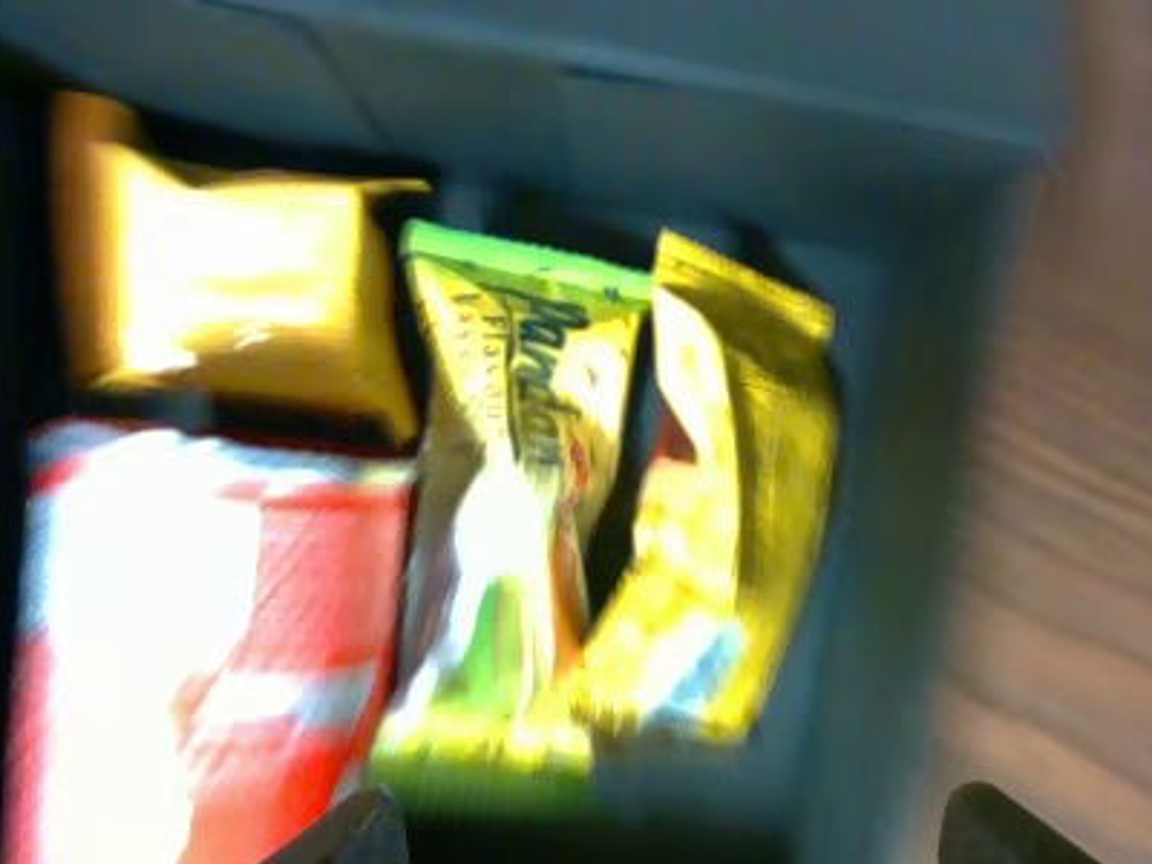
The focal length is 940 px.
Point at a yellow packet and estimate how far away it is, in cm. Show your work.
Pixel: (226, 263)
Endpoints: (62, 236), (393, 296)
Size in pixels = √((393 − 62)² + (296 − 236)²) = 336 px
Physical size ≈ 6.8 cm
Distance from the camera = focal length × physical size ÷ size in pixels = 940 × 6.8 ÷ 336 = 19.0 cm
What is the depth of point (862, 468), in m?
0.222
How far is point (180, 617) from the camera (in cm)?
16.3
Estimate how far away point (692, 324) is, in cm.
18.9
